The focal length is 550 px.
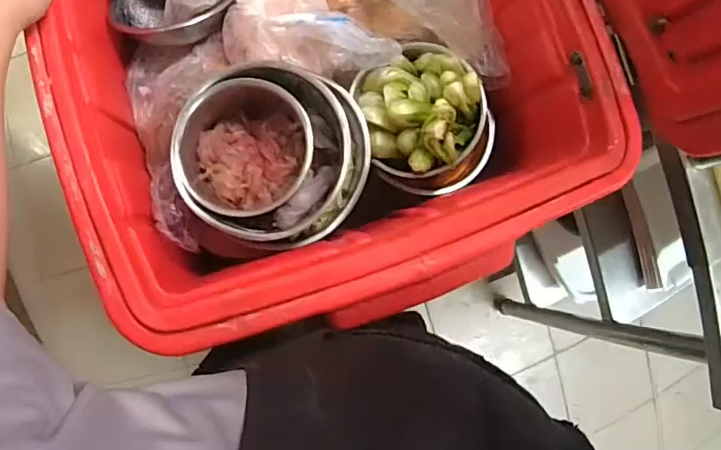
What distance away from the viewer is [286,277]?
1.334 feet

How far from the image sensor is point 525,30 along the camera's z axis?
0.517 m

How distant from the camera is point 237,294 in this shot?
39.8 cm

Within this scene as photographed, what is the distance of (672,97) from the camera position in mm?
431

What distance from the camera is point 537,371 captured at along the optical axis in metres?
1.416

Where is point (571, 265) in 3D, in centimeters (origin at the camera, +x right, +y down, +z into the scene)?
(44.2, 9.6, 108.2)

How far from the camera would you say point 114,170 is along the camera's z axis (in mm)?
419

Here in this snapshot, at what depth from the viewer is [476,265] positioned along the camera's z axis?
16.94 inches

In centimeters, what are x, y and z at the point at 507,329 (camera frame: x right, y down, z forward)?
(39.0, 28.2, 139.1)

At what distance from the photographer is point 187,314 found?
1.282ft

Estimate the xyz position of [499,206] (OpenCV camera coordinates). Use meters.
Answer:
(0.111, -0.013, 0.427)

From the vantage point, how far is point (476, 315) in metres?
1.366
